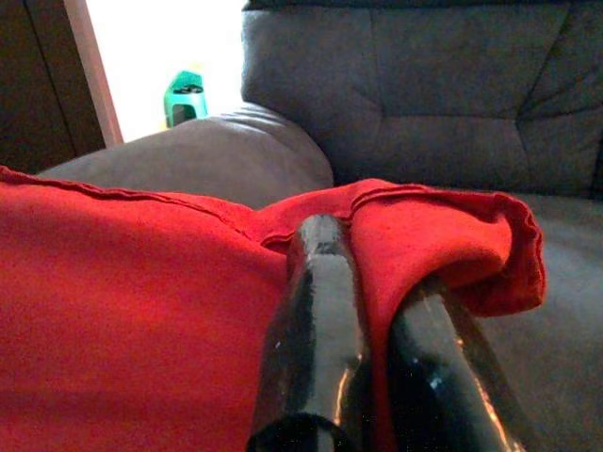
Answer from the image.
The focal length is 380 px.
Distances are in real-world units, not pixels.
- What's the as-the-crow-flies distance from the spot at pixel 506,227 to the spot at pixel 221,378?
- 2.8 inches.
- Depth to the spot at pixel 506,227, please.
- 3.2 inches.
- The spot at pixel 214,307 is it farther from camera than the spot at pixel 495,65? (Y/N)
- N.
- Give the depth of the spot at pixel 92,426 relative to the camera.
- 3.3 inches.
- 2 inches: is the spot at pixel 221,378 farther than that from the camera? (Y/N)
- Y.
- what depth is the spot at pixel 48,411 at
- 3.4 inches.
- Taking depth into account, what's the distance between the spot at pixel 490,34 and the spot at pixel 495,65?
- 2.0 inches.
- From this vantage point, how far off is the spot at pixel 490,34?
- 24.8 inches.
